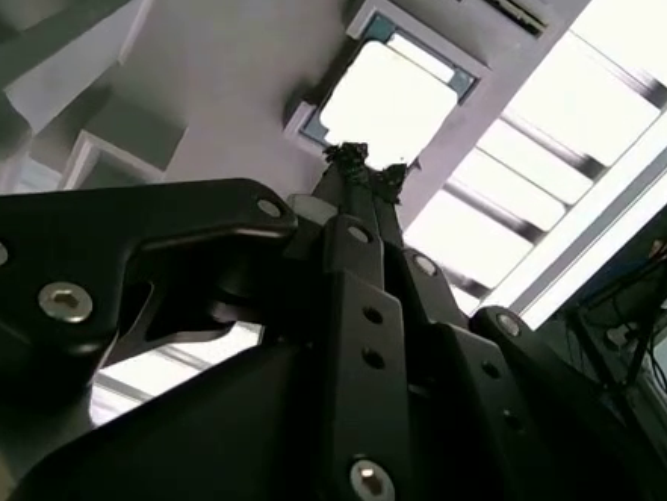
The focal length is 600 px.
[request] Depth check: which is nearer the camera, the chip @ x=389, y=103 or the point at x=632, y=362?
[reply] The chip @ x=389, y=103.
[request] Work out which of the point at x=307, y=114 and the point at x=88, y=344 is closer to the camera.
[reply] The point at x=88, y=344.
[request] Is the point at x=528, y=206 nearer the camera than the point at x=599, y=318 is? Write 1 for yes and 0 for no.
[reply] 1
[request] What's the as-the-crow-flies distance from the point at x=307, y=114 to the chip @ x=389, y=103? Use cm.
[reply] About 3.2 centimeters.
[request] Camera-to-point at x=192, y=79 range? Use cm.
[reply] About 23.8 centimeters.
